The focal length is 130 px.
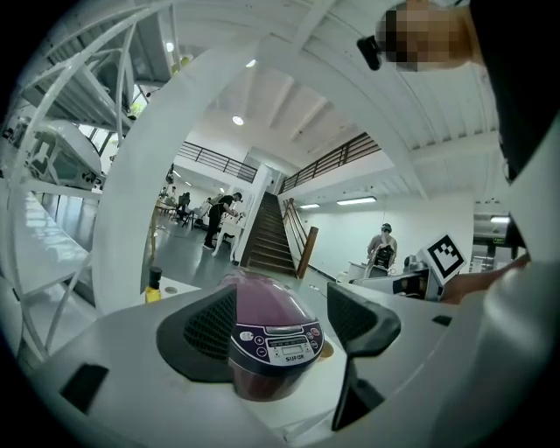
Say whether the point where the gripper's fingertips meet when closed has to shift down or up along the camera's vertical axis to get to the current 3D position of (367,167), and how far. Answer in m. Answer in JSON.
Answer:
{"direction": "up", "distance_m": 1.075}

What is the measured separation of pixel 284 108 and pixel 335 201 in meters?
4.94

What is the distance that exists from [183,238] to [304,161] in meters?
7.18

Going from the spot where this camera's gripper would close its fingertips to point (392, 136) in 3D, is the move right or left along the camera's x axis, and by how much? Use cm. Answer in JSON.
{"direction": "right", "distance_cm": 140.7}

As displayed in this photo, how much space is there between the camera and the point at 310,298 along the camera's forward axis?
6.625ft

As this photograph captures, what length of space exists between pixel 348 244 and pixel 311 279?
146.0 centimetres

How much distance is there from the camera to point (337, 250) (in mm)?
3810

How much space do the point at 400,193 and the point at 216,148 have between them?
7.56m

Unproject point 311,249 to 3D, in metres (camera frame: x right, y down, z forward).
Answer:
(0.658, 0.662, 3.082)

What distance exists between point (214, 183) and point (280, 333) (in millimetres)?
7090

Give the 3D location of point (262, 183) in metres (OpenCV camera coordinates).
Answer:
(-0.434, -0.821, 2.695)

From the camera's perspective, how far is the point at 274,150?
6866 mm

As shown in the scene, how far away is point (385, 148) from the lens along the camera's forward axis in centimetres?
138.0

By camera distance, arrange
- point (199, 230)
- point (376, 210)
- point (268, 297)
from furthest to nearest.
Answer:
point (199, 230)
point (376, 210)
point (268, 297)

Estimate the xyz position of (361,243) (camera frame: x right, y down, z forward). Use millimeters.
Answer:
(2038, 562, 3127)

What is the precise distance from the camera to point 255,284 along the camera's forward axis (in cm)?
33.3

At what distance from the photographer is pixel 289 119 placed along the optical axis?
5.61m

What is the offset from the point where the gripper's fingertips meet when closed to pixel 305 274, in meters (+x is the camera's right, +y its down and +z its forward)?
(0.609, 1.396, 3.381)

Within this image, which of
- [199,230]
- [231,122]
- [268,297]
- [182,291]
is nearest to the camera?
[268,297]

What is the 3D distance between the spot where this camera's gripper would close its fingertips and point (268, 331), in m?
0.17

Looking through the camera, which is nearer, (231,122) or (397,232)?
(397,232)

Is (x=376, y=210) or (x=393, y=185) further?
(x=376, y=210)

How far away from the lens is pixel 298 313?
271 mm

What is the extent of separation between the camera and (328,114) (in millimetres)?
4510

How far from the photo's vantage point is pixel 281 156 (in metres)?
7.00

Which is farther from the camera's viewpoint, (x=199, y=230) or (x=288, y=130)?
(x=288, y=130)

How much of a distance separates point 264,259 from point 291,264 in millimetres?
740
